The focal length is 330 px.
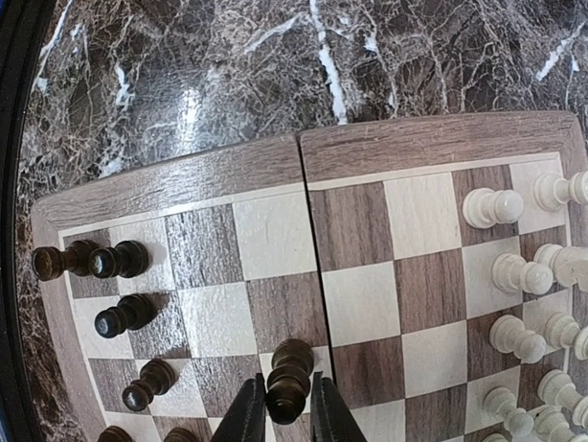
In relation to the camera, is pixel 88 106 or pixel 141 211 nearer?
pixel 141 211

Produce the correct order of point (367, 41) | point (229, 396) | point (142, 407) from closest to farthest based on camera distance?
point (142, 407) < point (229, 396) < point (367, 41)

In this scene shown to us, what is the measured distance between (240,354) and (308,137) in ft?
0.297

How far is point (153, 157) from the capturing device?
155mm

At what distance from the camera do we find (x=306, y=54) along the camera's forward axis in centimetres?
15.0

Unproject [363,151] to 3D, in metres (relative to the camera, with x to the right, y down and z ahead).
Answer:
(0.027, -0.027, 0.123)

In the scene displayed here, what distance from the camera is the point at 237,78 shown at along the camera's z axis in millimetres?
152

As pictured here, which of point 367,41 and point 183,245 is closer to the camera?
point 183,245

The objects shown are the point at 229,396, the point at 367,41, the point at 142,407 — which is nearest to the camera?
the point at 142,407

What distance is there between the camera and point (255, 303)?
0.411ft

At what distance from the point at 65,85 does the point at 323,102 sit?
0.523 ft

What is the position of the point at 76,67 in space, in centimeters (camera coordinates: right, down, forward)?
(-13.6, -9.7, 15.9)

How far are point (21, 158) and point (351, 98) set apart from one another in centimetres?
20.7

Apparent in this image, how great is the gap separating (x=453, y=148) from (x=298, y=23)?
10.1 cm

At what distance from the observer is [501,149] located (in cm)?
11.9

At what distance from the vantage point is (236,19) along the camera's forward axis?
15.3 cm

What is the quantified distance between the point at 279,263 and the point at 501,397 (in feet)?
0.384

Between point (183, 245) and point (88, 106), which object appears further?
point (88, 106)

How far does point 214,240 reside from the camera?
126 millimetres

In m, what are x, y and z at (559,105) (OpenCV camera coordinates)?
(0.156, -0.068, 0.141)

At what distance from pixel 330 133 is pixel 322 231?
0.124 feet

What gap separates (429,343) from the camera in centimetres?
12.1

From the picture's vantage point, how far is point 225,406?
12.6 cm
